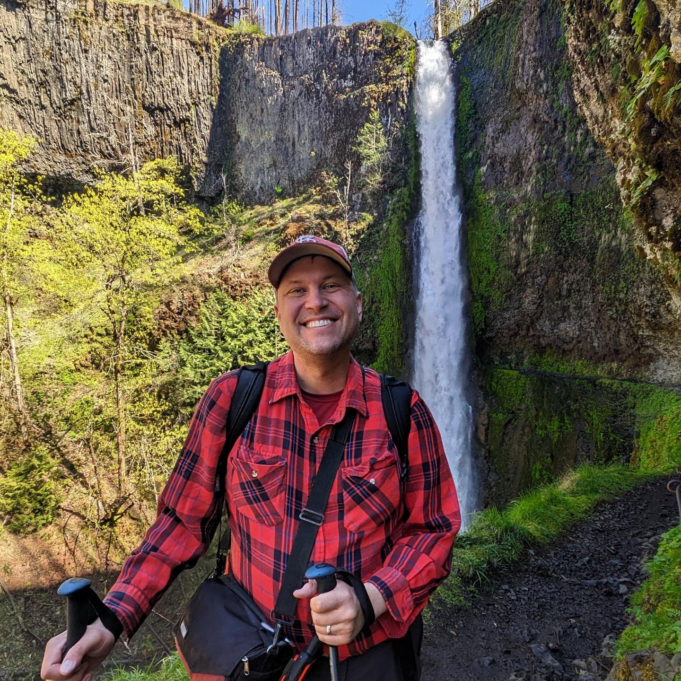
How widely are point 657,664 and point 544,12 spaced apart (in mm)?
15745

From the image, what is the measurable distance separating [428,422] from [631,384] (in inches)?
409

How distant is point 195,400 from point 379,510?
36.1ft

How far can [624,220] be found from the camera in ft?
31.5

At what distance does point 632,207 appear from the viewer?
3.33 meters

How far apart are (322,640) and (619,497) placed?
6.84 metres

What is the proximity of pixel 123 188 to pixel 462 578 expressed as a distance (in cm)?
924

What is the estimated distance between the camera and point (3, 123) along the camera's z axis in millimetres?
15375

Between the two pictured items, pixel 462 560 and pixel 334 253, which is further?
pixel 462 560

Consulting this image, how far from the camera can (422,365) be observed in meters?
13.9

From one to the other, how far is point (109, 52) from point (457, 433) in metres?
20.4

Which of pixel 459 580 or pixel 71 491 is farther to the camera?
pixel 71 491

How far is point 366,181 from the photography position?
54.0 feet

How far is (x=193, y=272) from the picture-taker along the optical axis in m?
14.6

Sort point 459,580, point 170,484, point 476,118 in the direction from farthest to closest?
point 476,118
point 459,580
point 170,484

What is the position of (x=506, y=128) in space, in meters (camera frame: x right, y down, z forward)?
(5.66, -7.23, 13.59)

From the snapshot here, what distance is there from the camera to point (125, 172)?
17.9m

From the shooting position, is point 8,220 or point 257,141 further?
point 257,141

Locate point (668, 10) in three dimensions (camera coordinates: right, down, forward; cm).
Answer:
(203, -204, 246)

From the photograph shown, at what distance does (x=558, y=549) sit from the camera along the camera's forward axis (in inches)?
188

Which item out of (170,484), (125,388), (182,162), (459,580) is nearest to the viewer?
(170,484)

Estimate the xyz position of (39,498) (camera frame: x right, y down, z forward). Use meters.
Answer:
(-7.19, 3.76, 9.48)

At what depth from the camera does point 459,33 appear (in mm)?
16359
